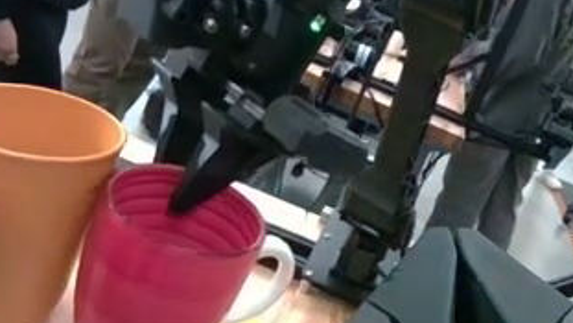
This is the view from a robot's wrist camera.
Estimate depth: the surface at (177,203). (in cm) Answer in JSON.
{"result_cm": 36.9}
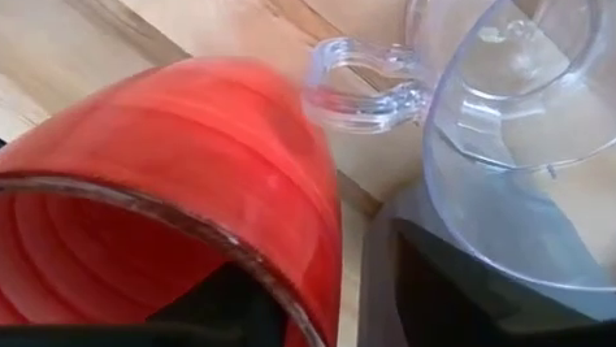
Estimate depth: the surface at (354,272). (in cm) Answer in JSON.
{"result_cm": 20.0}
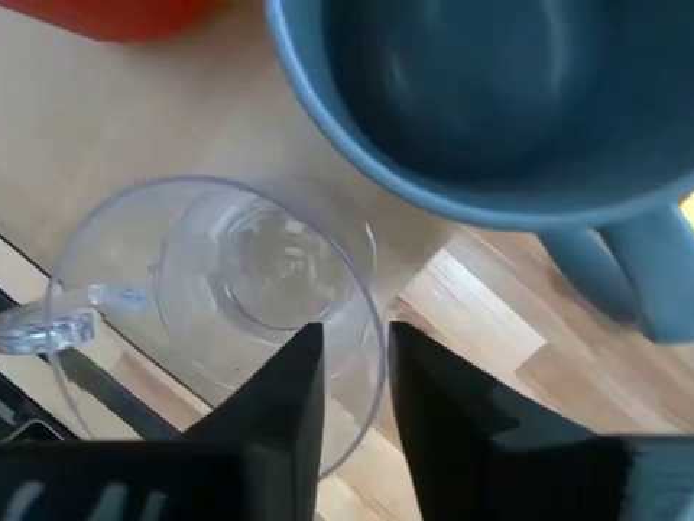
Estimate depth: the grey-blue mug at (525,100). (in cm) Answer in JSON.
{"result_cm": 14.4}
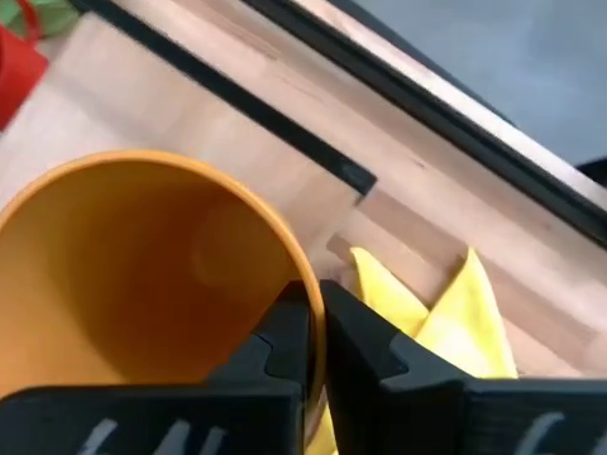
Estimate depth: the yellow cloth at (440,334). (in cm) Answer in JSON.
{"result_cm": 35.4}
